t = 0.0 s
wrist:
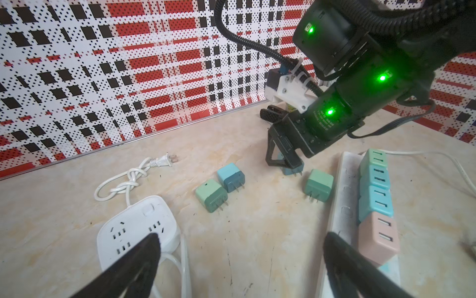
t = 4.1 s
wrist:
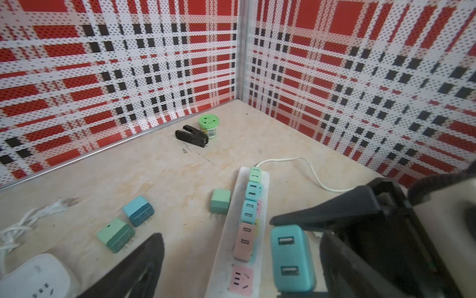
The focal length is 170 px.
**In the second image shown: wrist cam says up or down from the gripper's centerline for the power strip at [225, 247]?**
Down

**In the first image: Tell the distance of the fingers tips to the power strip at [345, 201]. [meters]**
0.239 metres

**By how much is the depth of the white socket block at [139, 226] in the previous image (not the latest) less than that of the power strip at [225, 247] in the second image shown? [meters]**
0.044 metres

